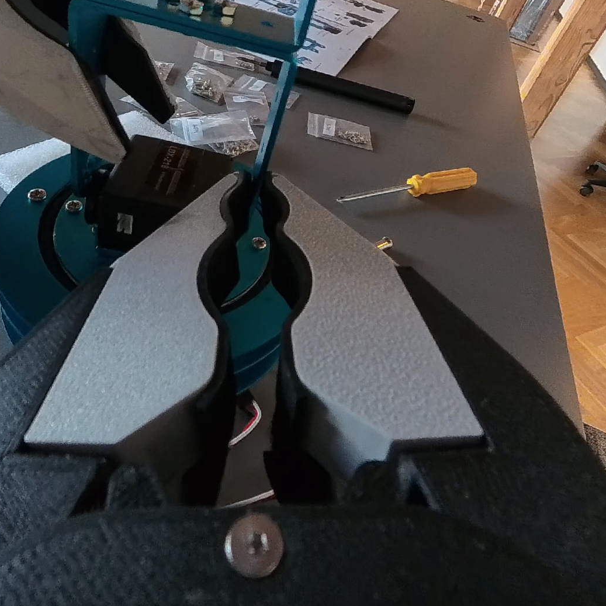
3D dist the spot at pixel (572, 115) to the spot at pixel (18, 392): 510.8 centimeters.
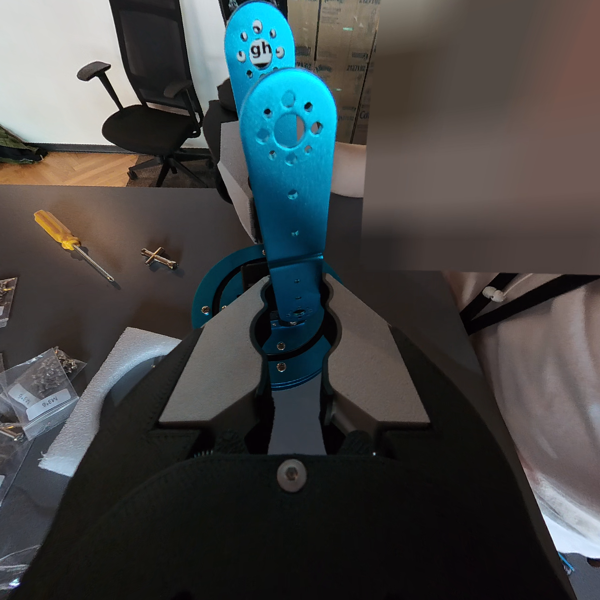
3D dist the spot at pixel (172, 203) to the spot at pixel (9, 180): 277.5 centimeters.
